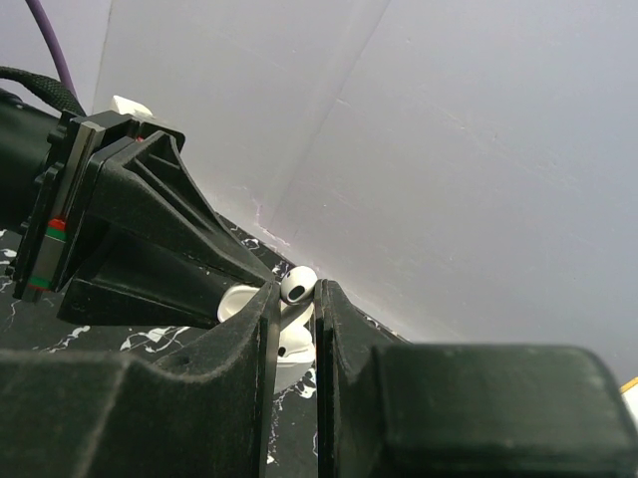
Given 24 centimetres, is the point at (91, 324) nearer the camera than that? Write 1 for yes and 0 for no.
1
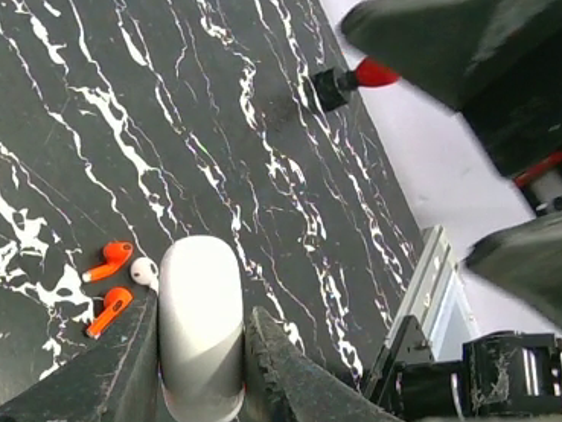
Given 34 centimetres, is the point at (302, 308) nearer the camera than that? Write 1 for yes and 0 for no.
0
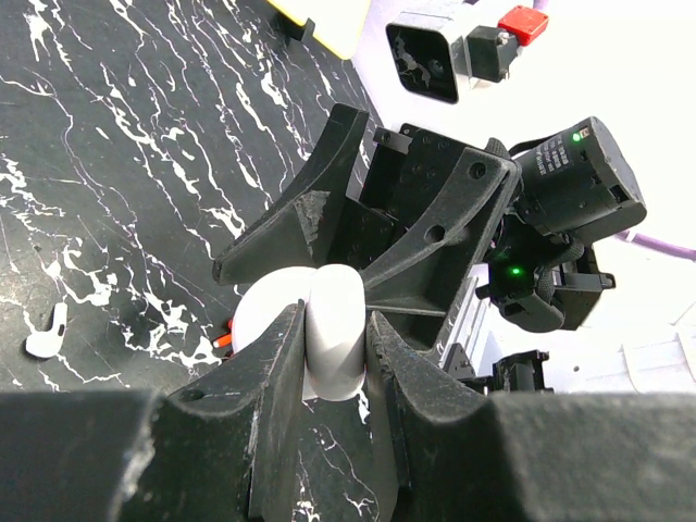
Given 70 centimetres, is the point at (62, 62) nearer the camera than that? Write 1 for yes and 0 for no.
1
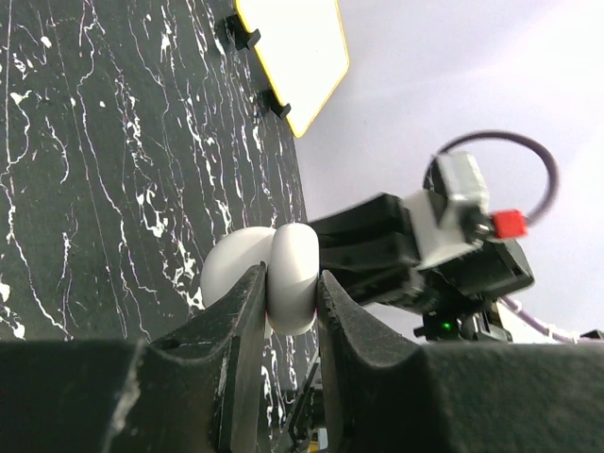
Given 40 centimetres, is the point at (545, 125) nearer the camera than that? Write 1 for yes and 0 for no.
0
